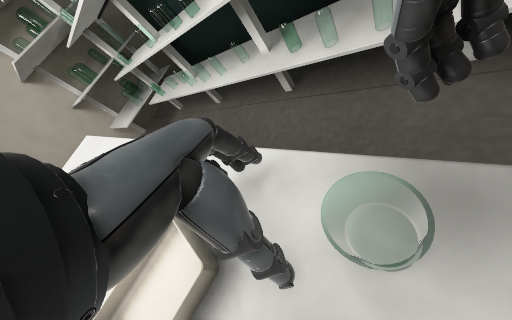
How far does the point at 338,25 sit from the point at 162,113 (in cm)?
306.6

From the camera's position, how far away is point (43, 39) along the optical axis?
75.23 inches

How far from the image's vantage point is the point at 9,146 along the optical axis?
2340 mm

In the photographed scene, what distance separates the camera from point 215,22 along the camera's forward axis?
8.484 feet

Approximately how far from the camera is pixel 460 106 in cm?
86.6

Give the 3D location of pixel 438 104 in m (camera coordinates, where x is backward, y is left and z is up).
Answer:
(-0.920, -0.888, 0.270)

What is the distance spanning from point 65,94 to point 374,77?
3.74 metres

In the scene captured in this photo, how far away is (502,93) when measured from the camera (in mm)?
802

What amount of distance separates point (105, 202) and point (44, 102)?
378.9cm

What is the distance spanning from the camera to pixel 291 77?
1686 mm

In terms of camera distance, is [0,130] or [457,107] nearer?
[457,107]

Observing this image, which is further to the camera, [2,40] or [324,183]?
[2,40]

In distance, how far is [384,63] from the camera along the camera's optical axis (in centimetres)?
120.4

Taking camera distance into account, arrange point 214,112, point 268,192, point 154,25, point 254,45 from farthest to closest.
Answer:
1. point 154,25
2. point 214,112
3. point 254,45
4. point 268,192

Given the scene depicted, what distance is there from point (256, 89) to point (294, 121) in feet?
2.37

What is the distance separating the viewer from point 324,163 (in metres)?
0.21

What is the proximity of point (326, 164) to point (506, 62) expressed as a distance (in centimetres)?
130.0

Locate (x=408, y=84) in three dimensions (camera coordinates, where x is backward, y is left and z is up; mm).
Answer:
(-128, -103, 51)

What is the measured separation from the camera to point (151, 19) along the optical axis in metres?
2.98

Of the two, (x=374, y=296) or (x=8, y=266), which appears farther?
(x=374, y=296)

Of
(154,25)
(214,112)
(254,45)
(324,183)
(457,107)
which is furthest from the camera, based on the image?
(154,25)

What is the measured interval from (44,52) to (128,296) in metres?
3.40

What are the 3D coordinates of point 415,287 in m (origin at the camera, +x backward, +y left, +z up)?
(-0.127, -0.107, -0.086)
